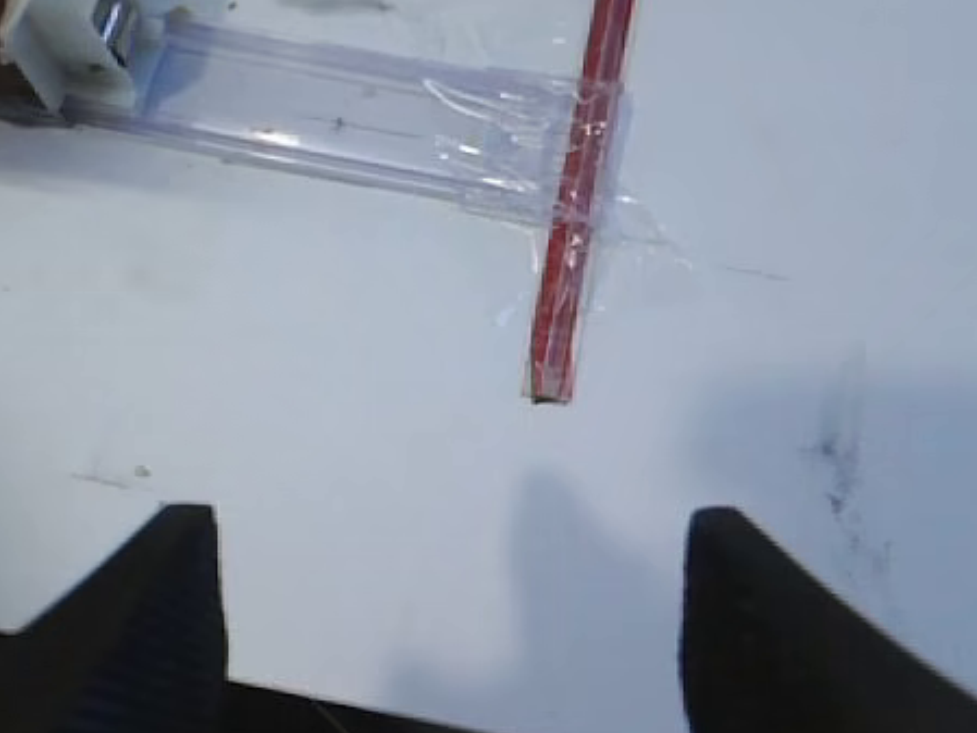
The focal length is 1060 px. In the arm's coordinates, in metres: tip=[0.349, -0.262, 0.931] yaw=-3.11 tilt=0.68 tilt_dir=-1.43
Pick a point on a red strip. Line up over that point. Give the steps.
Red strip: at (590, 129)
Where the gripper would land: (497, 604)
Error right in the picture ≈ 0.026 m
Error up in the picture ≈ 0.120 m
Picture right, in the arm's axes = (cos(yaw), sin(yaw)) = (cos(-3.11), sin(-3.11)) = (-1.000, -0.032)
Picture up, in the arm's axes = (-sin(yaw), cos(yaw)) = (0.032, -1.000)
Move = error right × picture right + error up × picture up = 0.026 × (-1.000, -0.032) + 0.120 × (0.032, -1.000) = (-0.022, -0.121) m
Goal = tip + move = (0.349, -0.262) + (-0.022, -0.121) = (0.327, -0.383) m
Distance to move = √((-0.022)² + (-0.121)²) = 0.123 m
Lined up before moving (within 0.02 m)? 0.123 ≥ 0.02, so no
